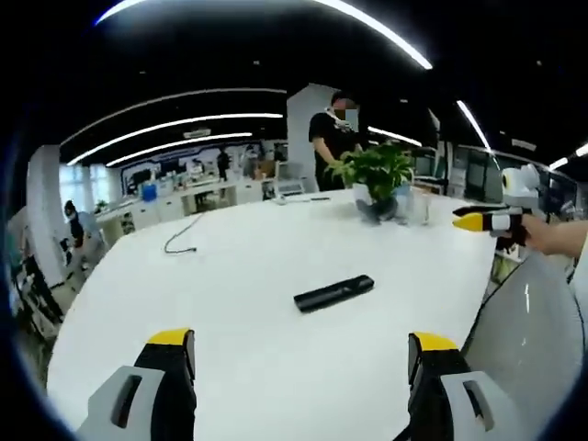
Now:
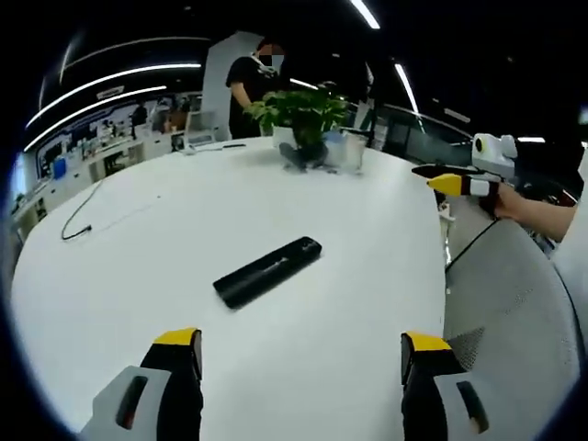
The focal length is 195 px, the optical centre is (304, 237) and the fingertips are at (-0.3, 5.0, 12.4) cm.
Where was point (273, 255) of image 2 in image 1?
[337, 285]
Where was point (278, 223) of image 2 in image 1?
[348, 265]
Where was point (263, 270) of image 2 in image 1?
[328, 294]
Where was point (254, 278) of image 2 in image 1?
[321, 298]
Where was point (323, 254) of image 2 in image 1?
[375, 287]
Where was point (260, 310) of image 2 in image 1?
[322, 317]
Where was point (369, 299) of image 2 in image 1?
[402, 321]
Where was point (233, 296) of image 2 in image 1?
[307, 306]
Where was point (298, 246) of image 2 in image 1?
[357, 281]
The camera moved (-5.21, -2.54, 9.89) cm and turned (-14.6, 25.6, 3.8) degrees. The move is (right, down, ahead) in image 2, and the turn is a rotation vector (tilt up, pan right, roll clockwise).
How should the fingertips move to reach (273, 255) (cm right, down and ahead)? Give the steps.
Match in image 1: (337, 285)
Lens distortion: too large to triangulate
Depth ≈ 23.9 cm
Right of the camera = (x - centre x) × depth / focal length = (273 - 304) × 23.9 / 195 = -3.8 cm
Down from the camera = (y - centre y) × depth / focal length = (255 - 237) × 23.9 / 195 = 2.2 cm
From the fingertips = (right, down, depth) - fingertips = (-3.8, 2.2, 23.9) - (-0.3, 5.0, 12.4) = (-3.5, -2.8, 11.5) cm
Would the fingertips close on that exact spot? no
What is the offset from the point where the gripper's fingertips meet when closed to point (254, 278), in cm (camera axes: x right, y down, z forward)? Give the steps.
Match in image 1: (321, 298)
Lens distortion: small
With the camera's turn undone = (321, 298) rotated by (14.6, -25.6, -3.8) degrees = (234, 249)
Disparity in y = 249 - 278 = -29 px
Pixels from centre = 249 - 237 = 12 px
Depth = (focal length × move down - pixels from centre × move ahead) / disparity = (195 × (-2.54) - 12 × 9.89) / (-29) = (-495.3 - 118.68) / (-29) = -613.98 / (-29) = 21.2 cm
Right of the camera ≈ -5.7 cm
Down from the camera ≈ 4.6 cm
From the fingertips = (right, down, depth) - fingertips = (-5.7, 4.6, 21.2) - (-0.3, 5.0, 12.4) = (-5.4, -0.4, 8.8) cm
Would the fingertips close on that exact spot? no
